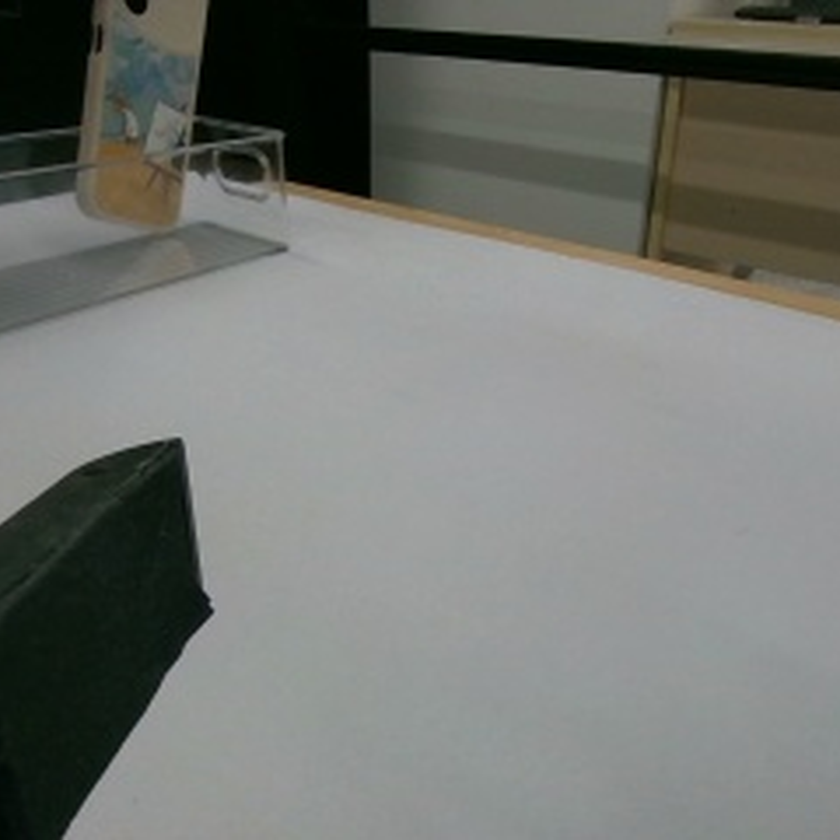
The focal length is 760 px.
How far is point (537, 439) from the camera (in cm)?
29.9
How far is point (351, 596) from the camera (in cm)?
21.9
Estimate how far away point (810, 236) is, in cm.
140.6
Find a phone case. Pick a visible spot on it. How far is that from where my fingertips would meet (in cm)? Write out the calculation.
Where the fingertips would meet: pixel (541, 463), depth ≈ 11.2 cm
Phone case: pixel (134, 124), depth ≈ 45.1 cm
Ahead = object depth - fingertip depth = 45.1 - 11.2 = 33.9 cm
Right of the fingertips ≈ -21.5 cm
Down from the fingertips ≈ -18.2 cm
Straight-line distance = √(ahead² + right² + down²) = √(33.9² + (-21.5)² + (-18.2)²) = 44.1 cm
